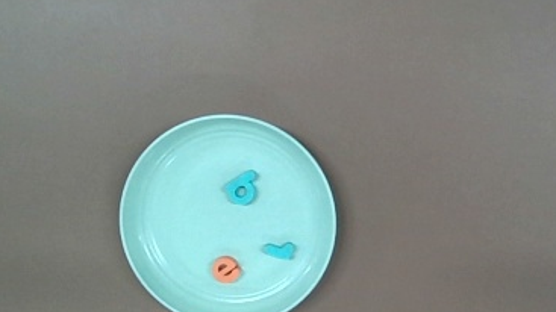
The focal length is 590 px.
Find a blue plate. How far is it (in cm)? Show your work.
Pixel: (224, 187)
Opposite edges: (120, 221), (335, 221)
Size in the image = 335 − 120 = 215 px
Actual size ≈ 19.8 cm
Distance = focal length × actual size / size in the image = 590 × 19.8 / 215 = 54.3 cm
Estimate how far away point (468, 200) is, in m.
0.553
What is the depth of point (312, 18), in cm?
53.3
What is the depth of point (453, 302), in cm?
56.7
